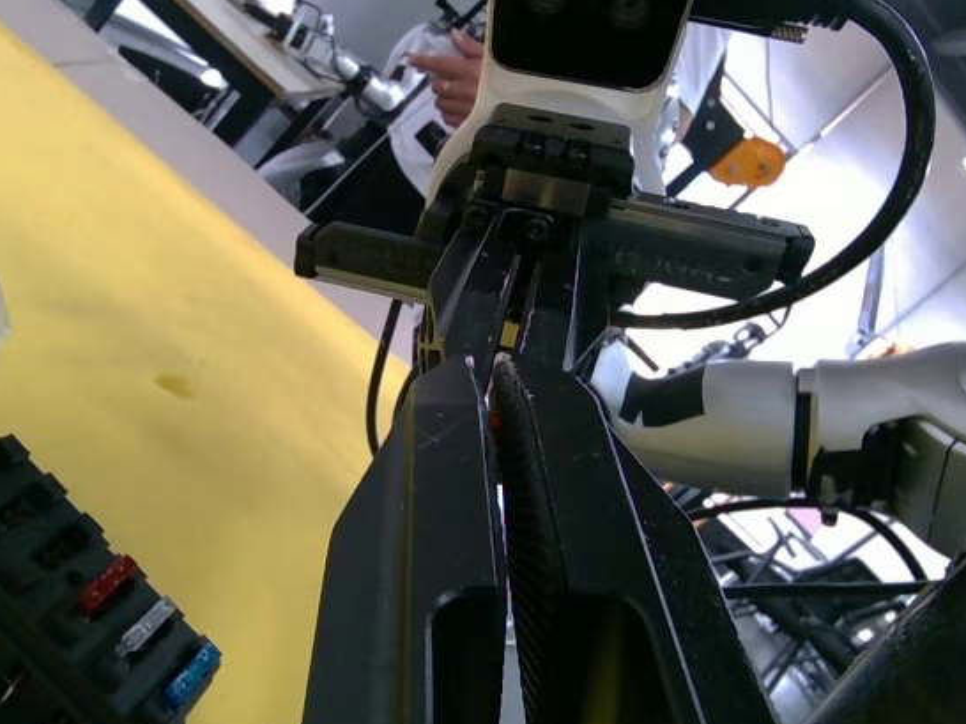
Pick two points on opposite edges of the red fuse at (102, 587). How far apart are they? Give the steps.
Actual span ~ 1.9 cm
Endpoints: (80, 611), (130, 559)
Apparent span = sqrt((130 - 80)**2 + (611 - 559)**2) = 72 px
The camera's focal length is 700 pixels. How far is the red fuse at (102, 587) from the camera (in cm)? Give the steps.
Distance from the camera = focal length * actual span / apparent span = 700 * 1.9 / 72 = 18.5 cm
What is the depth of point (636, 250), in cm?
16.4
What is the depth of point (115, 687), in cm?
16.4
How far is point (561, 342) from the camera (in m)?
0.124
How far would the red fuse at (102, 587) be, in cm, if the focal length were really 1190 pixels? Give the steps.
Distance from the camera = focal length * actual span / apparent span = 1190 * 1.9 / 72 = 31.4 cm
